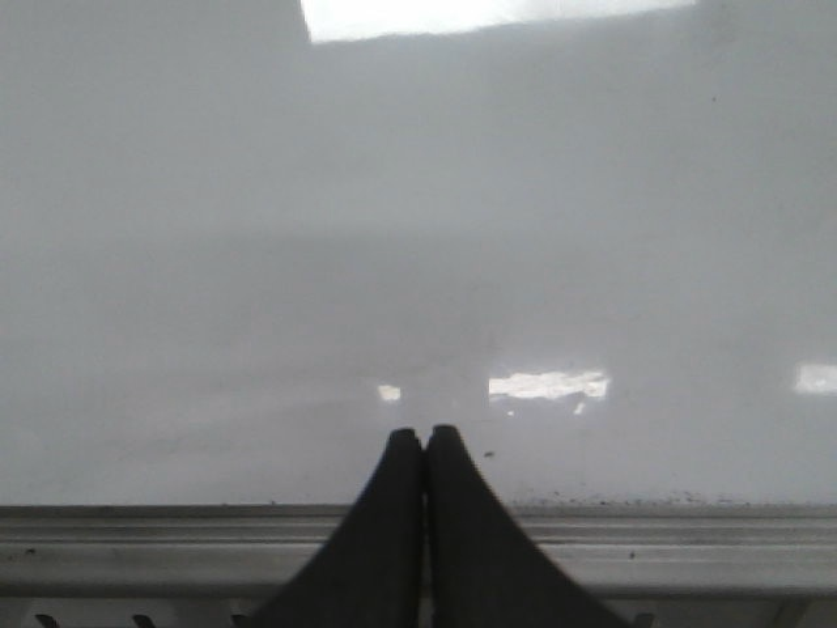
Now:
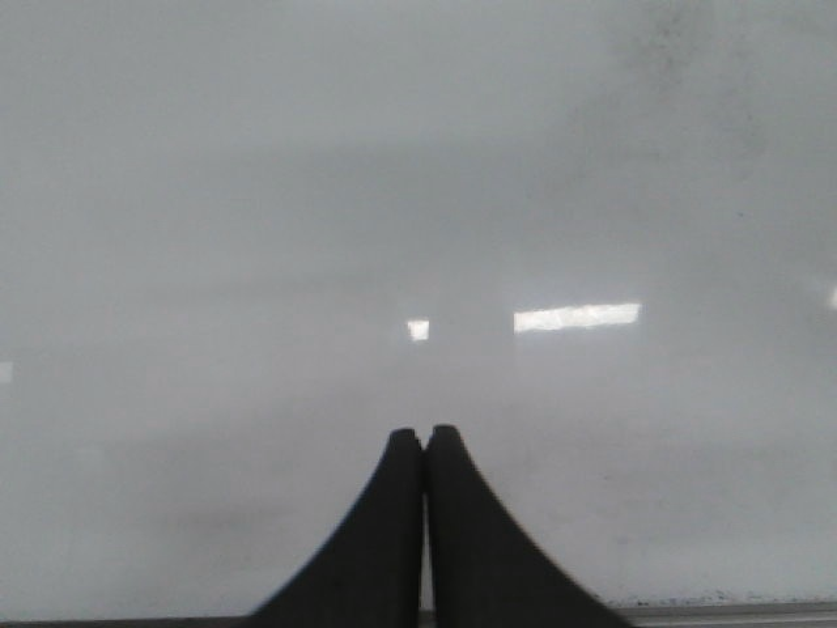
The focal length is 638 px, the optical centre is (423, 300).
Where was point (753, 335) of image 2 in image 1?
[727, 224]
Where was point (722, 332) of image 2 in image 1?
[695, 220]
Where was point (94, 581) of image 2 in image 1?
[9, 463]
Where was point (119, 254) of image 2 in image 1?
[77, 110]
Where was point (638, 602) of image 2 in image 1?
[602, 504]
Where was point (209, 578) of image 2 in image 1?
[138, 464]
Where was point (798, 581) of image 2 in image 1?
[772, 488]
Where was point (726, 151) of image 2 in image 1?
[702, 40]
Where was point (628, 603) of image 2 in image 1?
[591, 505]
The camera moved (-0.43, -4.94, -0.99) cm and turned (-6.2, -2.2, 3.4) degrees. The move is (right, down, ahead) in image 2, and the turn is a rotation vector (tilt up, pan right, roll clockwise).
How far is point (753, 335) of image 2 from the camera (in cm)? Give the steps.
Same point in image 1: (727, 224)
Lens distortion: small
Without the rotation = (727, 224) rotated by (6.2, 2.2, -3.4) degrees = (757, 131)
Shift in y = 131 − 335 = -204 px
Pixels from centre = 131 − 300 = -169 px
Depth = (focal length × move down − pixels from centre × move ahead) ÷ shift = (638 × (-4.94) − (-169) × (-0.99)) ÷ (-204) = (-3151.72 − 167.31) ÷ (-204) = -3319.03 ÷ (-204) = 16.3 cm
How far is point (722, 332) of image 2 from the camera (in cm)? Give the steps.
Same point in image 1: (695, 220)
Lens distortion: small
Without the rotation = (695, 220) rotated by (6.2, 2.2, -3.4) degrees = (723, 129)
Shift in y = 129 − 332 = -203 px
Pixels from centre = 129 − 300 = -171 px
Depth = (focal length × move down − pixels from centre × move ahead) ÷ shift = (638 × (-4.94) − (-171) × (-0.99)) ÷ (-203) = (-3151.72 − 169.29) ÷ (-203) = -3321.01 ÷ (-203) = 16.4 cm
